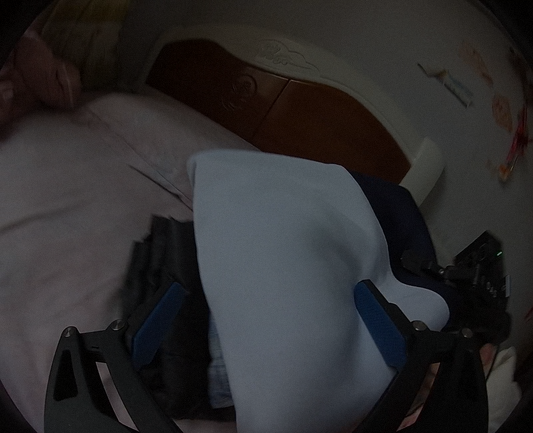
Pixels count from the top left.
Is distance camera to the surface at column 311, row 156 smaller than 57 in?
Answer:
Yep.
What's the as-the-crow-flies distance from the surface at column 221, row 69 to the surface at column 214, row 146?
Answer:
21.1 in.
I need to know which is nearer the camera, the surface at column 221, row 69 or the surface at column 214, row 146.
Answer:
The surface at column 214, row 146.
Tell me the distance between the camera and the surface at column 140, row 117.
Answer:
14.8 in.
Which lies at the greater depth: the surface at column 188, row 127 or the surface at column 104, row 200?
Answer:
The surface at column 188, row 127.
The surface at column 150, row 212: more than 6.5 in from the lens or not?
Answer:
Yep.
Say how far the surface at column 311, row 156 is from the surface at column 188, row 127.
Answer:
15.8 in.
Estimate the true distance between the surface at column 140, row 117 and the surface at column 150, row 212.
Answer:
10.9 in.
